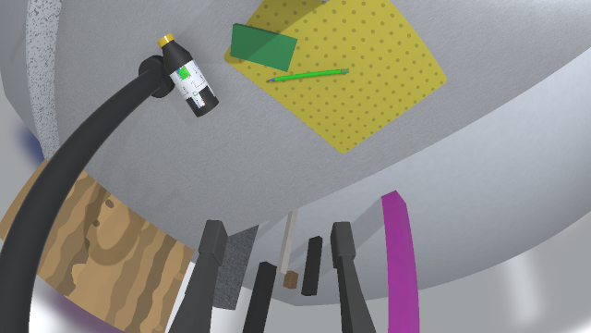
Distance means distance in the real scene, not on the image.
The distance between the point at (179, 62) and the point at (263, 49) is 142 mm.
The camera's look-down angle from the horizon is 45 deg.
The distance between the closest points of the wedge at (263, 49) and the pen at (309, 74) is 5 mm.
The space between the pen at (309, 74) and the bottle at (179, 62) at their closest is 102 mm.
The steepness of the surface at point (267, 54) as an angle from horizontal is 13 deg.
